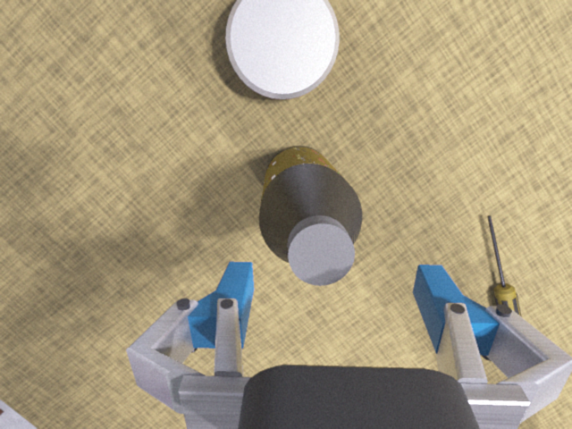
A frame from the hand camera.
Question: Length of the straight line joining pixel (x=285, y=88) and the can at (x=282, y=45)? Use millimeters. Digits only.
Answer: 30

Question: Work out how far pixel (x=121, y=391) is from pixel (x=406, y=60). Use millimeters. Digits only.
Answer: 431

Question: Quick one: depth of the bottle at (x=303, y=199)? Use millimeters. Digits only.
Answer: 194

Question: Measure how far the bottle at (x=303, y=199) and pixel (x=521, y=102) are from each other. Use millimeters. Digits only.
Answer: 255

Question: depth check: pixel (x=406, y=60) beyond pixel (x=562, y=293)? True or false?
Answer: False

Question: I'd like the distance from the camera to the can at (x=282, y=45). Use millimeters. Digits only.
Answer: 279

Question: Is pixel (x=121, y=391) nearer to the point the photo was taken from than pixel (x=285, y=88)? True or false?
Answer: False

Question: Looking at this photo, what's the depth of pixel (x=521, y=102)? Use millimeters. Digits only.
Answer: 328

